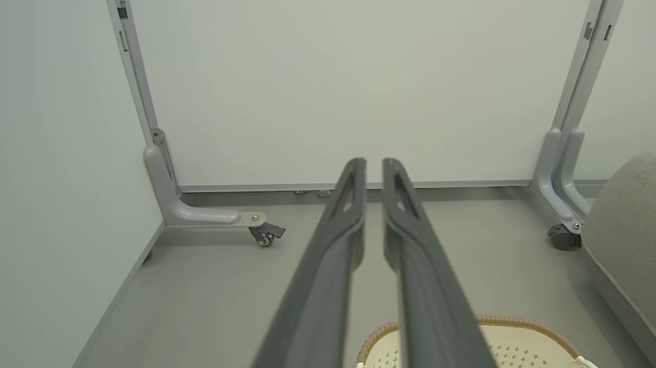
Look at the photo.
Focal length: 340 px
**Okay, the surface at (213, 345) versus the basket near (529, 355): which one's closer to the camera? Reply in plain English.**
Looks like the basket near (529, 355).

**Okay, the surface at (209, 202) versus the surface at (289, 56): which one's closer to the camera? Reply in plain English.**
Looks like the surface at (289, 56).

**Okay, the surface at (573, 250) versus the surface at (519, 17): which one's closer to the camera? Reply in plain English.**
Looks like the surface at (519, 17).

